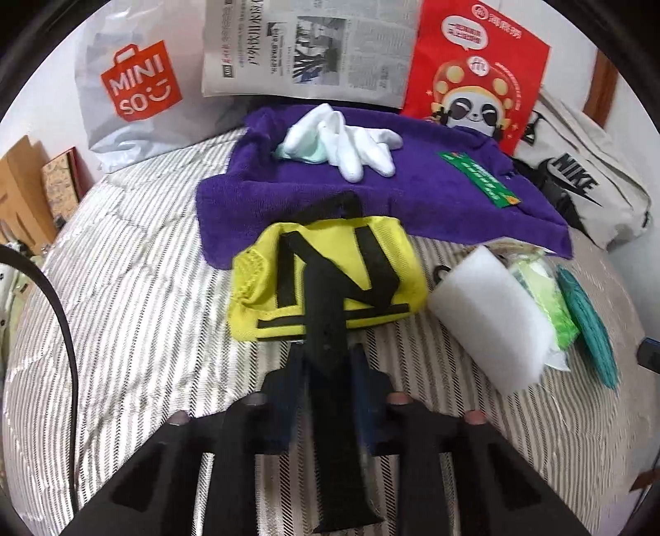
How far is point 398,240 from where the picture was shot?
13.1cm

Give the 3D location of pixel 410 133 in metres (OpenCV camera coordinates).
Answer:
(0.116, -0.209, 0.287)

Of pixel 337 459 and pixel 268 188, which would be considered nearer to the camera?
pixel 337 459

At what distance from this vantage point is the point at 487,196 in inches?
9.28

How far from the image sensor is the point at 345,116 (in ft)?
0.887

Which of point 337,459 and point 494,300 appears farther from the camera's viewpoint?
point 494,300

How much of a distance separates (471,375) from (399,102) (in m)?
0.342

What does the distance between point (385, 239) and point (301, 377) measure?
0.086 meters

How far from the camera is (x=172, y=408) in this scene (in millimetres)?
102

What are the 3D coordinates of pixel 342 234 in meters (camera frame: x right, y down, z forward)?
(0.010, -0.030, 0.146)

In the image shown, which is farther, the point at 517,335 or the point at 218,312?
the point at 218,312

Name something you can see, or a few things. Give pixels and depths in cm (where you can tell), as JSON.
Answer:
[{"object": "newspaper", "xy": [305, 45]}, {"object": "white sponge block", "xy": [490, 317], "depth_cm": 11.1}, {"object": "black cable", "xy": [62, 313]}, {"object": "purple towel", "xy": [371, 193], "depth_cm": 15.2}, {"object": "yellow mesh bag", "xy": [330, 242]}, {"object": "green packet", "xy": [478, 177], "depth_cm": 25.5}]

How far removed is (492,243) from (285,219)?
0.138 meters

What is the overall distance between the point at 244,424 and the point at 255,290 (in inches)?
2.73

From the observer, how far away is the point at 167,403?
0.338ft

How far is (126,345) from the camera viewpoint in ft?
0.381

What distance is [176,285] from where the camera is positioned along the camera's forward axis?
0.145 metres

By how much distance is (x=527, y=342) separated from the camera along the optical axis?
4.06 inches
